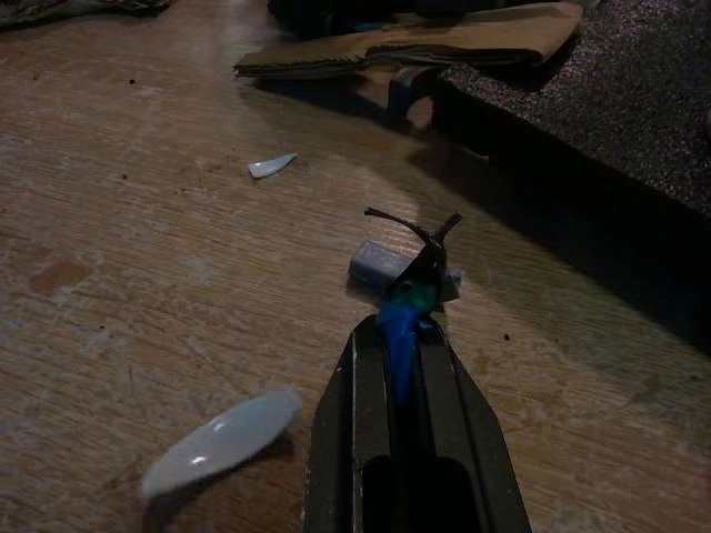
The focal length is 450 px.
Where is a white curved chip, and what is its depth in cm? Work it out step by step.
Location: (221, 441)
Edges: (206, 423), (233, 467)
Size in pixels = √((233 - 206)² + (467 - 423)²) = 52 px
True size ≈ 1.1 cm
Depth = focal length × true size / size in pixels = 450 × 1.1 / 52 = 9.5 cm
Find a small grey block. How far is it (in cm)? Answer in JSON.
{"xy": [381, 263], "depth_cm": 12.8}
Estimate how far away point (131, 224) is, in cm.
15.1
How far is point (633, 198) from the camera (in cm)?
12.2
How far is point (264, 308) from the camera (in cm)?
12.8
